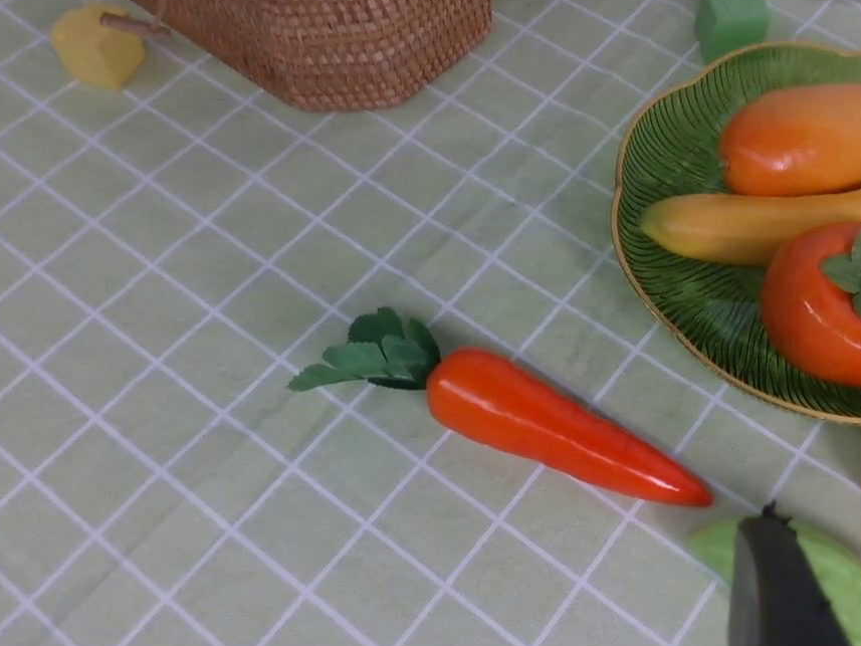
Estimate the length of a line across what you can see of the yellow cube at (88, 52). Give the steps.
Real size ≈ 4.6 cm
Opposite edges: (63, 65), (129, 33)
Size in pixels = sqrt((129 - 63)^2 + (65 - 33)^2) = 73 px
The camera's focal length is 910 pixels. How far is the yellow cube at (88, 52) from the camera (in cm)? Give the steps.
Depth = focal length * real size / size in pixels = 910 * 4.6 / 73 = 57.3 cm
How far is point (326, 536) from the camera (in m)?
0.426
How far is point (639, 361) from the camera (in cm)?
47.4
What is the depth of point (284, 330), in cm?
48.3
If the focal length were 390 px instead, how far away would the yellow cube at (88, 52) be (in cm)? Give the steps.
Depth = focal length * real size / size in pixels = 390 * 4.6 / 73 = 24.6 cm
